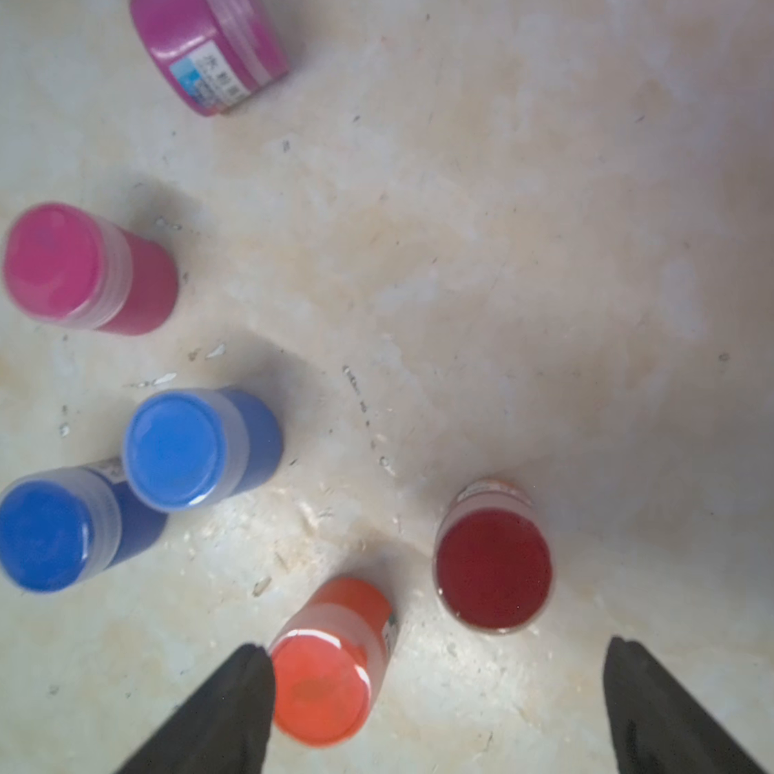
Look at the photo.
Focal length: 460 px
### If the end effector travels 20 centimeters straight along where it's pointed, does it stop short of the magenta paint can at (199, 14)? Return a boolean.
false

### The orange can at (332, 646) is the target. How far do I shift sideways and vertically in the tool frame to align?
3.0 centimeters to the left, 2.6 centimeters down

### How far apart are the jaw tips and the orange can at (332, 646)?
4.4 centimeters

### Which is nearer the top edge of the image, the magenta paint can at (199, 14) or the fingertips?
the magenta paint can at (199, 14)

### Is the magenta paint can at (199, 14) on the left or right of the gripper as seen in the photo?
left

